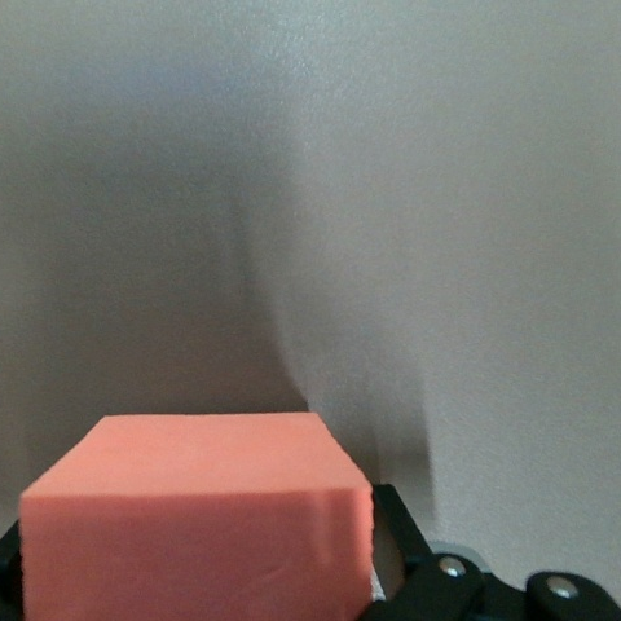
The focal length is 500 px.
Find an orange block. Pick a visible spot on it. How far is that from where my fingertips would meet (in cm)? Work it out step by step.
Where the fingertips would meet: at (221, 494), depth ≈ 16.4 cm
Orange block: at (217, 516), depth ≈ 8.8 cm
Forward = object depth − fingertip depth = 8.8 − 16.4 = -7.6 cm
Right of the fingertips ≈ 0.4 cm
Down from the fingertips ≈ -2.4 cm
Total distance = √(forward² + right² + down²) = √((-7.6)² + 0.4² + (-2.4)²) = 8.0 cm
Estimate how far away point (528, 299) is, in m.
0.159
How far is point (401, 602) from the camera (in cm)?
8.8
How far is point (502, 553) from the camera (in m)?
0.151
